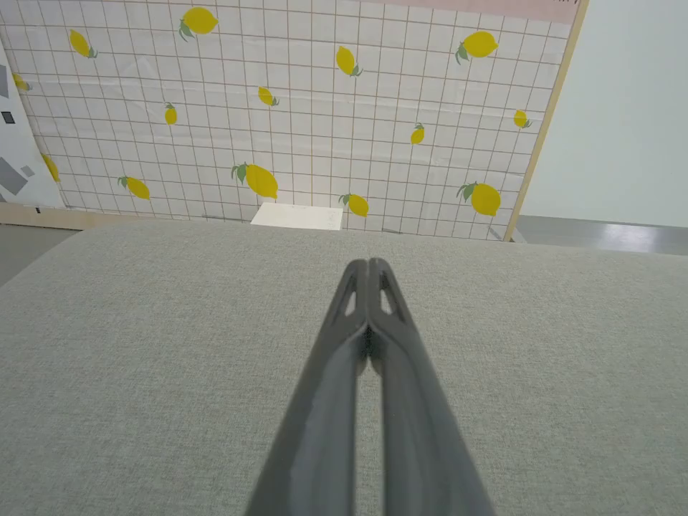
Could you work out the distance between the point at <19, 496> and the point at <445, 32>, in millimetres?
865 mm
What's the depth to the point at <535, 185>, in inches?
41.0 in
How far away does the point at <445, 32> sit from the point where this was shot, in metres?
0.690 m
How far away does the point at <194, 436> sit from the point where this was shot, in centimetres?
21.1 cm
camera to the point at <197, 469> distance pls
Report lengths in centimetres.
19.7 cm
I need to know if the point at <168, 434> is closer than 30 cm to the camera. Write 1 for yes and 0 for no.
1
